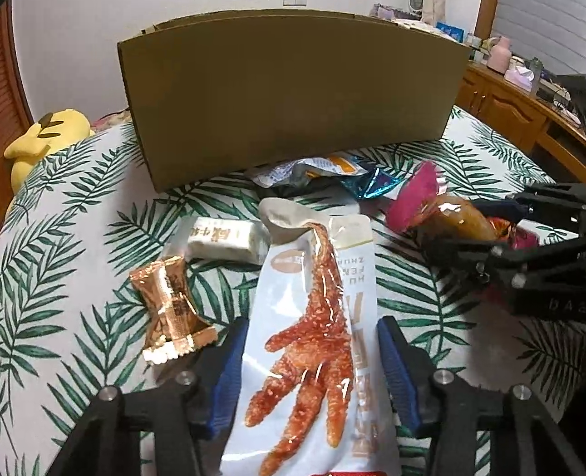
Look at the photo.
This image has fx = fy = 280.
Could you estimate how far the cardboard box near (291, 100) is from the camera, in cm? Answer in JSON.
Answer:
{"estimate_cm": 19.0}
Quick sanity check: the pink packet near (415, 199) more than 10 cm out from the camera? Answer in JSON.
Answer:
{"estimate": true}
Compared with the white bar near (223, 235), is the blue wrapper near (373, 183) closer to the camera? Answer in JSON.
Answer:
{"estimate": false}
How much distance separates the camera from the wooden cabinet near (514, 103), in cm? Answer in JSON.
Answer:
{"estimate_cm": 91.8}
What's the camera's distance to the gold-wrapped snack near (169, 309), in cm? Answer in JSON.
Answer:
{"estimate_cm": 12.1}
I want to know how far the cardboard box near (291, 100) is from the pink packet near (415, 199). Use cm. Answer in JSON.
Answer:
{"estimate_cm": 11.5}
